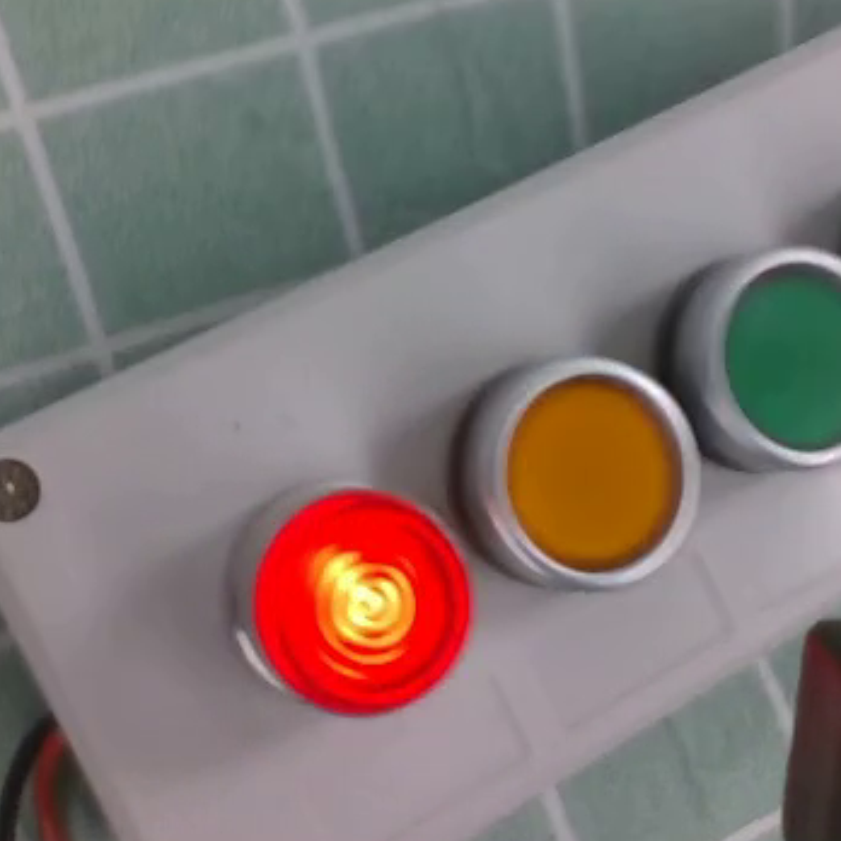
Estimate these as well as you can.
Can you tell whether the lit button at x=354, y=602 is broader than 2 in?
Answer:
nope
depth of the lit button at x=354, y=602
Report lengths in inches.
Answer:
6.2
